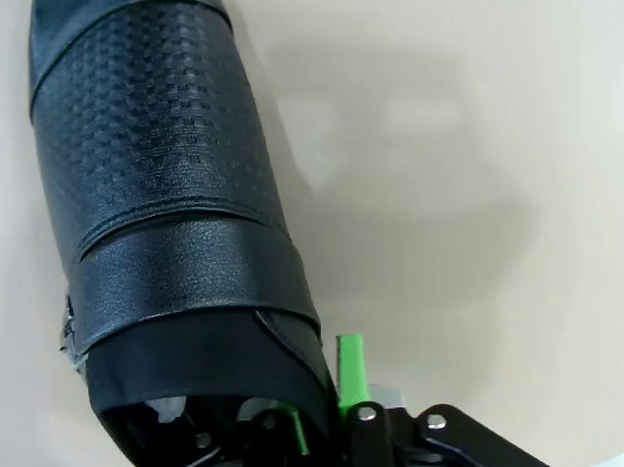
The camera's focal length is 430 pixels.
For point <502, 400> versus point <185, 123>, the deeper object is point <502, 400>.
